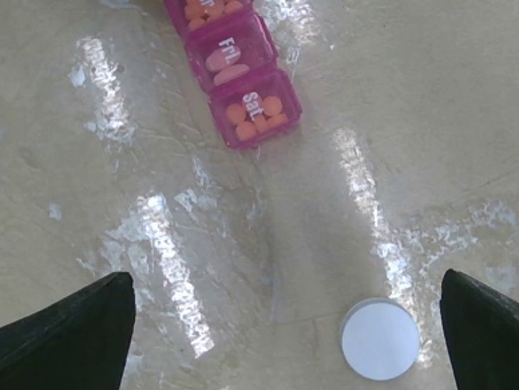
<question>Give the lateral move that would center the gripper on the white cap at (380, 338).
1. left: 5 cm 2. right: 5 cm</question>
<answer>2</answer>
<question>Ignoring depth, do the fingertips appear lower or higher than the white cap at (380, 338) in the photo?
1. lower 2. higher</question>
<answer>2</answer>
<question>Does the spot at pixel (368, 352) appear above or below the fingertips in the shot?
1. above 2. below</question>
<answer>2</answer>
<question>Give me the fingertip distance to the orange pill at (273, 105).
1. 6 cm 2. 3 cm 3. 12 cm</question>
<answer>3</answer>
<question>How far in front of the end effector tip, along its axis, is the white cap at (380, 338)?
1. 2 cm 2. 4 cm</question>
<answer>2</answer>
